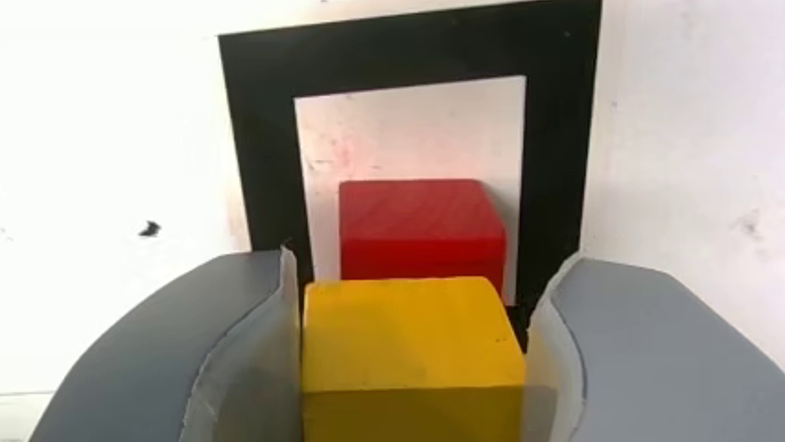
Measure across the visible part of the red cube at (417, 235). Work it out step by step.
True size: about 4.0 cm
Endpoints: (339, 235), (505, 235)
Size in pixels = 505 - 339 = 166 px
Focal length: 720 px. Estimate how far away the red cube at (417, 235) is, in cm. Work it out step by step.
Distance from the camera = focal length * true size / size in pixels = 720 * 4.0 / 166 = 17.3 cm
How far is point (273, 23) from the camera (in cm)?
18.6
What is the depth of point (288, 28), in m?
0.19
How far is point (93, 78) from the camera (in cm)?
19.5
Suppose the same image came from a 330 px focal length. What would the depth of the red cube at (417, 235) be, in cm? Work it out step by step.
Distance from the camera = focal length * true size / size in pixels = 330 * 4.0 / 166 = 8.0 cm
